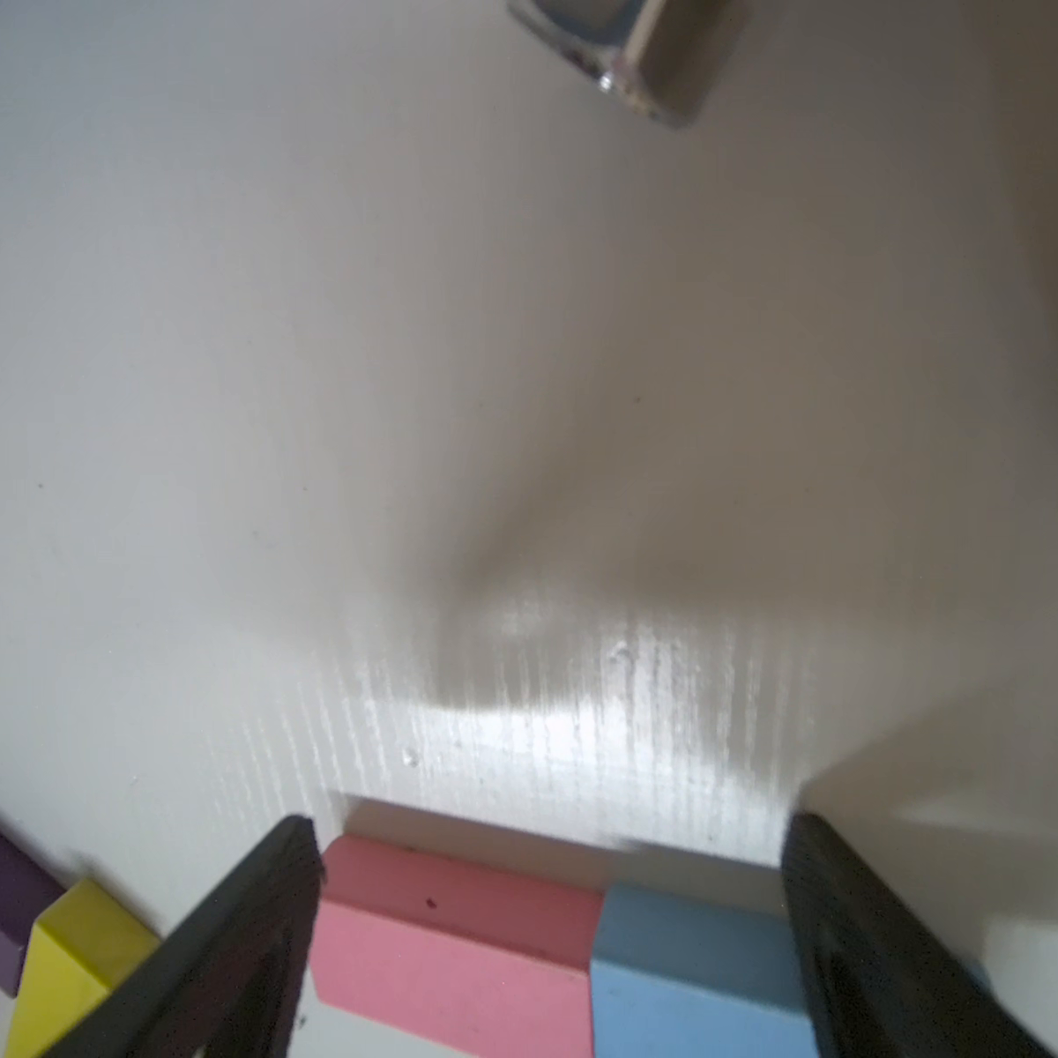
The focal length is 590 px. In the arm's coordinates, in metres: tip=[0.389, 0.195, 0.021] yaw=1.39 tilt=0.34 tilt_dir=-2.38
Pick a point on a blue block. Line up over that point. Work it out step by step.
Blue block: pixel (696, 967)
Spot straight below the gripper: (560, 803)
Gap right in the picture ≈ 0.026 m
Gap up in the picture ≈ -0.015 m
Picture right, in the arm's axes = (cos(yaw), sin(yaw)) = (cos(1.39), sin(1.39)) = (0.180, 0.984)
Picture up, in the arm's axes = (-sin(yaw), cos(yaw)) = (-0.984, 0.180)
Move = gap right × picture right + gap up × picture up = 0.026 × (0.180, 0.984) + (-0.015) × (-0.984, 0.180) = (0.019, 0.023) m
New position = tip + move = (0.389, 0.195) + (0.019, 0.023) = (0.408, 0.218) m
Distance to move = √(0.019² + 0.023²) = 0.030 m
Lined up before the move (within 0.02 m)? 0.030 ≥ 0.02, so no
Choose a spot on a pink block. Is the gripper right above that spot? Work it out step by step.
Pink block: pixel (450, 949)
Spot straight below the gripper: (560, 803)
Gap right in the picture ≈ -0.016 m
Gap up in the picture ≈ -0.023 m
Picture right, in the arm's axes = (cos(yaw), sin(yaw)) = (cos(1.39), sin(1.39)) = (0.180, 0.984)
Picture up, in the arm's axes = (-sin(yaw), cos(yaw)) = (-0.984, 0.180)
Move = gap right × picture right + gap up × picture up = -0.016 × (0.180, 0.984) + (-0.023) × (-0.984, 0.180) = (0.020, -0.020) m
New position = tip + move = (0.389, 0.195) + (0.020, -0.020) = (0.409, 0.175) m
Distance to move = √(0.020² + (-0.020)²) = 0.028 m
Lined up (within 0.02 m)? 0.028 ≥ 0.02, so no
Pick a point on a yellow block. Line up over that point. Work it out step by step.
Yellow block: pixel (91, 942)
Spot straight below the gripper: (560, 803)
Gap right in the picture ≈ -0.124 m
Gap up in the picture ≈ -0.066 m
Picture right, in the arm's axes = (cos(yaw), sin(yaw)) = (cos(1.39), sin(1.39)) = (0.180, 0.984)
Picture up, in the arm's axes = (-sin(yaw), cos(yaw)) = (-0.984, 0.180)
Move = gap right × picture right + gap up × picture up = -0.124 × (0.180, 0.984) + (-0.066) × (-0.984, 0.180) = (0.043, -0.134) m
New position = tip + move = (0.389, 0.195) + (0.043, -0.134) = (0.432, 0.061) m
Distance to move = √(0.043² + (-0.134)²) = 0.141 m
Lined up before the move (within 0.02 m)? 0.141 ≥ 0.02, so no
